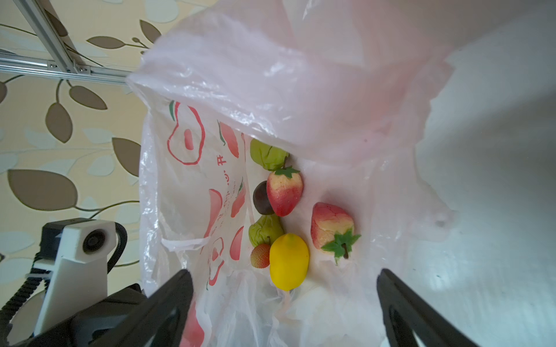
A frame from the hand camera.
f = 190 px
[request] Relative to the photo, should the lemon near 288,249 be pushed down or up so it arrives at the strawberry near 284,182?
[reply] up
[request] Would a 70 mm forward shift leave the gripper's fingertips short of the lemon?
[reply] yep
[request] Would the gripper's fingertips be short of the strawberry near 284,182 after a 410 mm push forward?
[reply] nope
